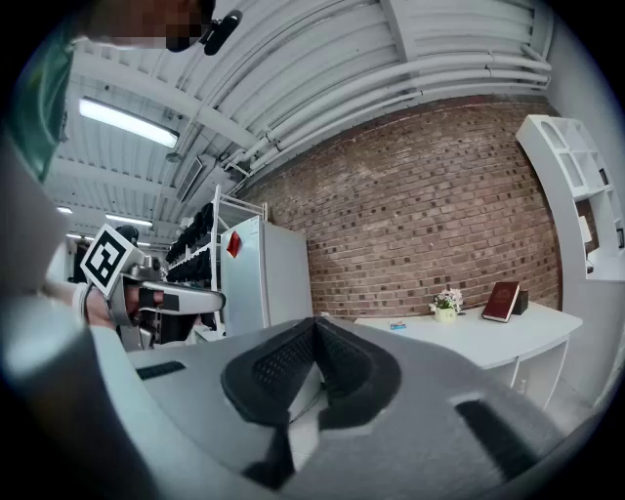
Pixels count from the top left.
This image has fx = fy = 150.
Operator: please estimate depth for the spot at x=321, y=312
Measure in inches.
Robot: about 48.9 in
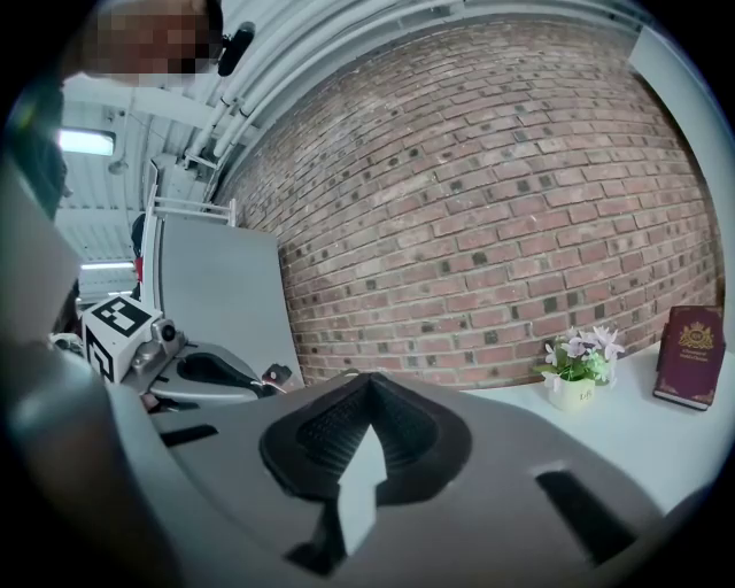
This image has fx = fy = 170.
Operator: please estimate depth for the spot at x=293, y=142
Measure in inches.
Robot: about 31.6 in
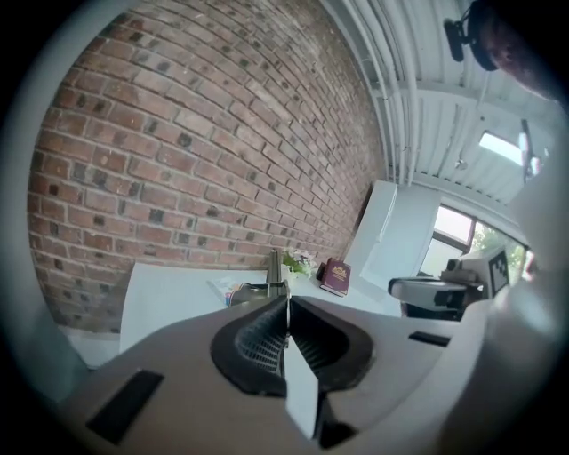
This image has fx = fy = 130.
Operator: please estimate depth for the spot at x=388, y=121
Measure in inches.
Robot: about 41.4 in
